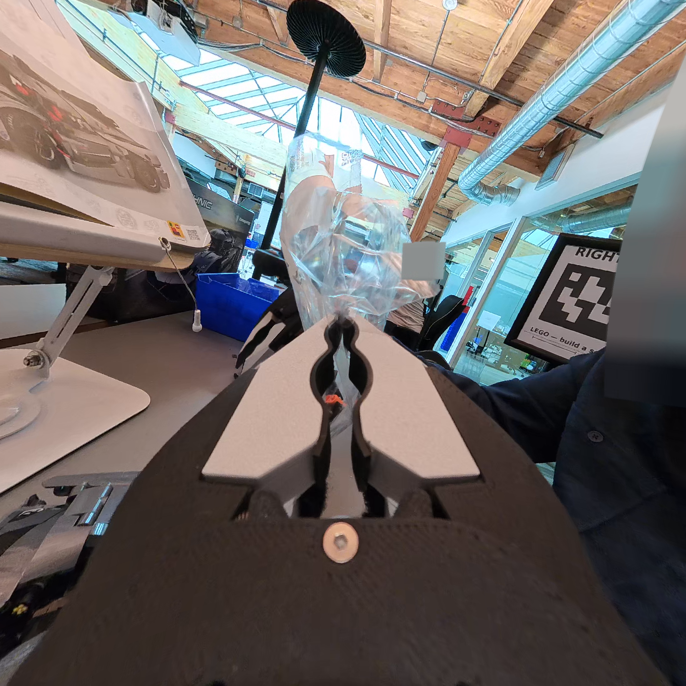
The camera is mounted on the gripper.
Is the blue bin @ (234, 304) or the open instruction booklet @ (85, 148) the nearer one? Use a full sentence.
Of the blue bin @ (234, 304) and the open instruction booklet @ (85, 148), the one in front from the camera's view is the open instruction booklet.
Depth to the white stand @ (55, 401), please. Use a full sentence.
The white stand @ (55, 401) is at a depth of 0.9 feet.
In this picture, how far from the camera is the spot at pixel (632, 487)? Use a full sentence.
The camera is separated from the spot at pixel (632, 487) by 0.9 feet.
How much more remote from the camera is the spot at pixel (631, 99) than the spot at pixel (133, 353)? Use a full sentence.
The extra depth of the spot at pixel (631, 99) over the spot at pixel (133, 353) is 7.2 feet.
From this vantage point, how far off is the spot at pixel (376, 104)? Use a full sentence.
The camera sees the spot at pixel (376, 104) at a depth of 12.4 feet.
